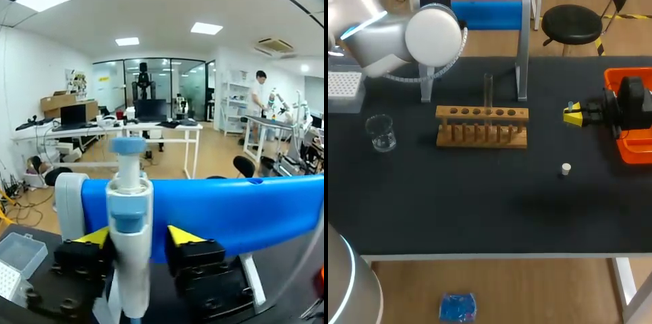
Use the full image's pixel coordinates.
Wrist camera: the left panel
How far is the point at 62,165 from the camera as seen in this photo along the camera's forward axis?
1.964m

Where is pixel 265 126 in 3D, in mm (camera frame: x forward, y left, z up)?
(2283, -1769, 603)

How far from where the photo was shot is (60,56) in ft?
8.525

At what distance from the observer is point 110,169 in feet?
7.511

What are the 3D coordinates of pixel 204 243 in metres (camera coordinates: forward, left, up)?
(0.079, -0.025, -0.044)

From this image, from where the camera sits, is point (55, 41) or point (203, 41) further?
point (203, 41)

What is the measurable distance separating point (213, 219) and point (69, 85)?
4.314 meters

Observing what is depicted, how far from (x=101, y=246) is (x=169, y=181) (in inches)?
2.50

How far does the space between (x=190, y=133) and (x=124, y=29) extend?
308.4 centimetres

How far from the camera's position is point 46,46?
1.997 metres

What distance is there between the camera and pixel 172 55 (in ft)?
15.262

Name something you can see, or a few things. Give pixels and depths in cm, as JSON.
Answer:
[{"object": "blue pipette stand", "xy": [245, 212], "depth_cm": 11.1}]

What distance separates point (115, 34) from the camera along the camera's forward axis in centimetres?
288.1

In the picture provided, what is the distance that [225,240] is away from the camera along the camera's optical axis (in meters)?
0.114

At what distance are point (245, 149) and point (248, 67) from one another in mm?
2607

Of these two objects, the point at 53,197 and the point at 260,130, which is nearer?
the point at 53,197

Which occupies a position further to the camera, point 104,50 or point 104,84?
point 104,84

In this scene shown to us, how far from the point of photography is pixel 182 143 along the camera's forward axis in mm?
3388
